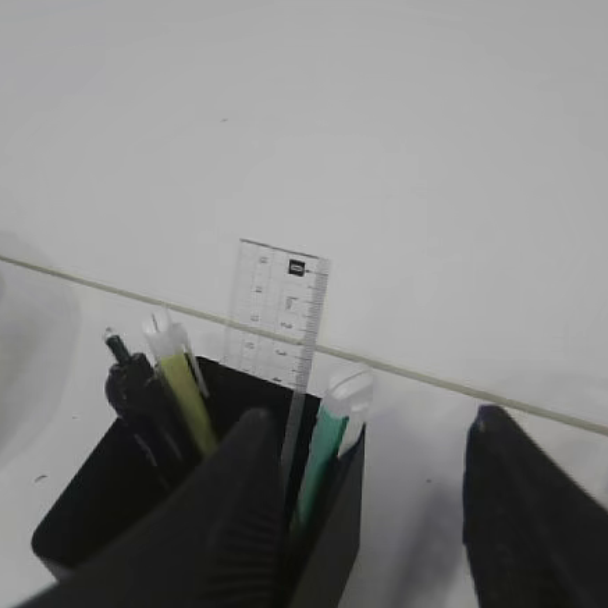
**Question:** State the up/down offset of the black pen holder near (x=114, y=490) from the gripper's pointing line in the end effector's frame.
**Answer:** Down 7.8 cm.

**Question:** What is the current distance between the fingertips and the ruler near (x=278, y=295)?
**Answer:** 10.2 cm.

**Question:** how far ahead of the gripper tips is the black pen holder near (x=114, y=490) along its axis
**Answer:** 7.6 cm.

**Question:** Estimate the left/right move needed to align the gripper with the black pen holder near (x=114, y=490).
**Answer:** Left 8.0 cm.

